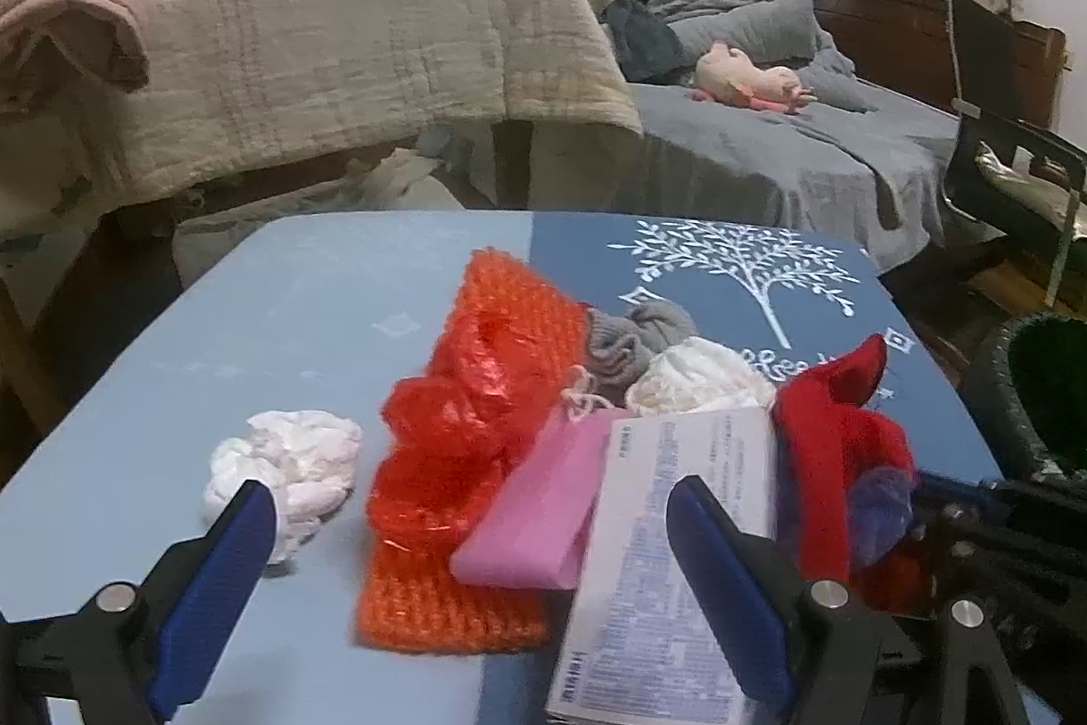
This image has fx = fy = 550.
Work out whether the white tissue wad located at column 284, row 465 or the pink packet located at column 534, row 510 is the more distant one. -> The white tissue wad.
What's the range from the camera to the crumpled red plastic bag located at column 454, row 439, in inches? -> 7.0in.
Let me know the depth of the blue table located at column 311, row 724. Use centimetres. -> 14.4cm.
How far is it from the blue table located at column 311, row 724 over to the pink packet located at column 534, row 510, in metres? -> 0.108m.
